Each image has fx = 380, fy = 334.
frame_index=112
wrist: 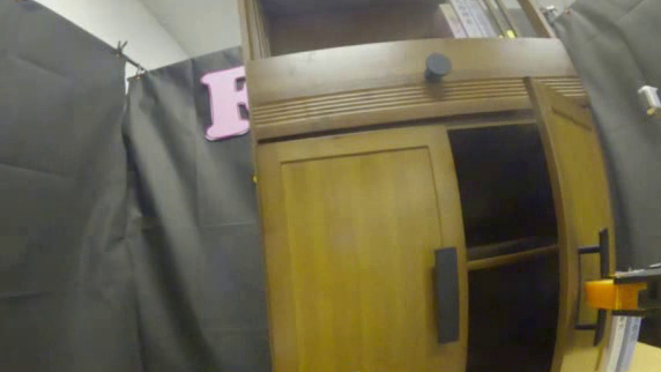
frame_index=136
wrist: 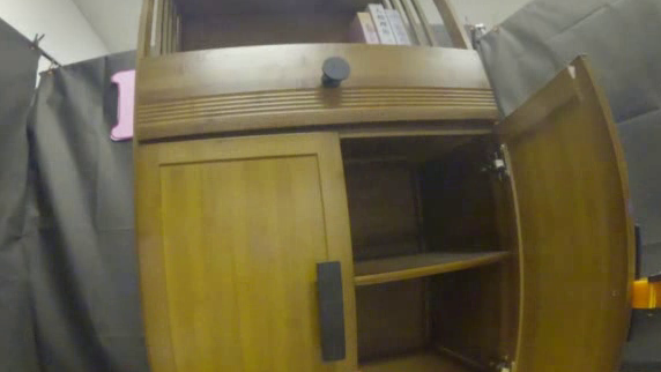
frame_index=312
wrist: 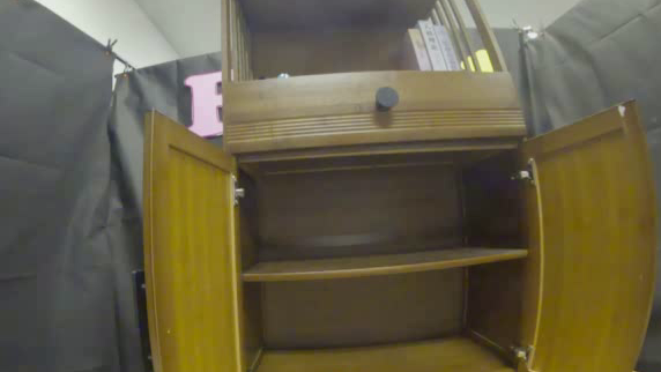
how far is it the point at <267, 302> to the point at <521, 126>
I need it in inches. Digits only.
30.6
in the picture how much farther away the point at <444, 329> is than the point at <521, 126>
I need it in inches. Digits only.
13.7
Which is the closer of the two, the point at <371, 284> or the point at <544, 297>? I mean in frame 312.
point at <544, 297>
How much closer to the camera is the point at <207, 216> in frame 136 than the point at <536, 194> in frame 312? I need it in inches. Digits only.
9.0
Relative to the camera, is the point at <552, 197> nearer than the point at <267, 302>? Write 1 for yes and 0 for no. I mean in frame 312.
1
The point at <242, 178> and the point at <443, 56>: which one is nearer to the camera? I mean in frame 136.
point at <242, 178>
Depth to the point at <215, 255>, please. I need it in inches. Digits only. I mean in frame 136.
15.9
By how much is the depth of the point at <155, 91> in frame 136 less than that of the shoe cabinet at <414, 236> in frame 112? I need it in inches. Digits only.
2.5
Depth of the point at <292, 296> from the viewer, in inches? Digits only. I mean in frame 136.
16.9
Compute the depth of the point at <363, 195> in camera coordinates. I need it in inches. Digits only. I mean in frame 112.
18.2
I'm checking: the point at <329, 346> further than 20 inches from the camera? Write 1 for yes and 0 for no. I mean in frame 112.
0
